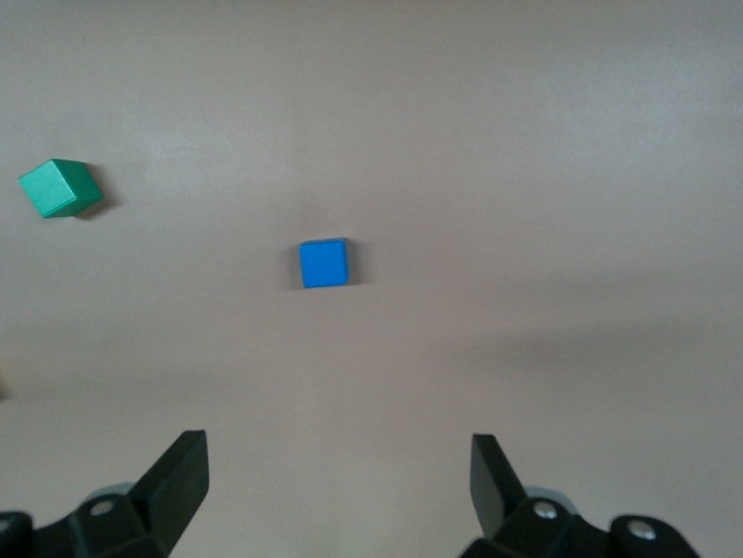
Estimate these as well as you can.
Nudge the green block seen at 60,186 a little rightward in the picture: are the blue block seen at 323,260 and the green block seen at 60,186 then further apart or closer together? closer together
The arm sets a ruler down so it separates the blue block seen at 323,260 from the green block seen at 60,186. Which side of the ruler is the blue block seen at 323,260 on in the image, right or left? right
